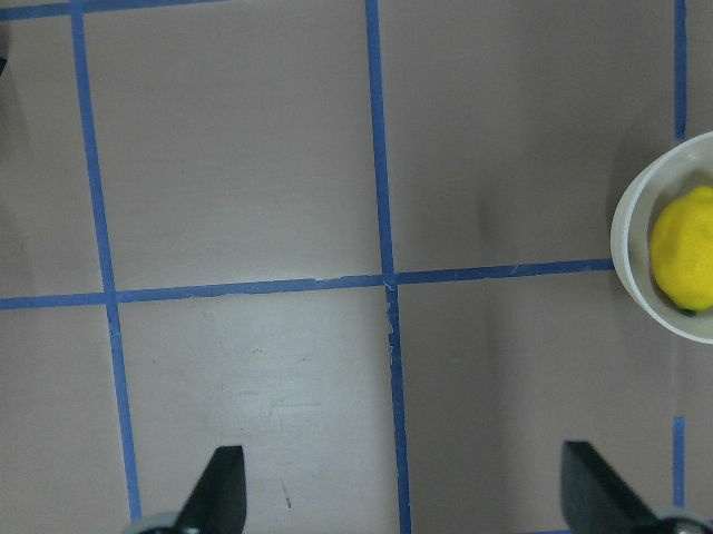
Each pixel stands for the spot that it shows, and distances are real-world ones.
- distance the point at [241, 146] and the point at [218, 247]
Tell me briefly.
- About 0.087 meters.
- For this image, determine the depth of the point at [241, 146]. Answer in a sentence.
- The point at [241, 146] sits about 0.428 meters away.
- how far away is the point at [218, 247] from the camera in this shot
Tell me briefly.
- Roughly 0.437 meters from the viewpoint.
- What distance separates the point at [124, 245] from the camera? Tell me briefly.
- Roughly 0.439 meters.
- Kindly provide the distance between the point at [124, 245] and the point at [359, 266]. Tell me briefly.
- Roughly 0.200 meters.
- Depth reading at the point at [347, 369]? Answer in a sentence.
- I'd estimate 0.446 meters.
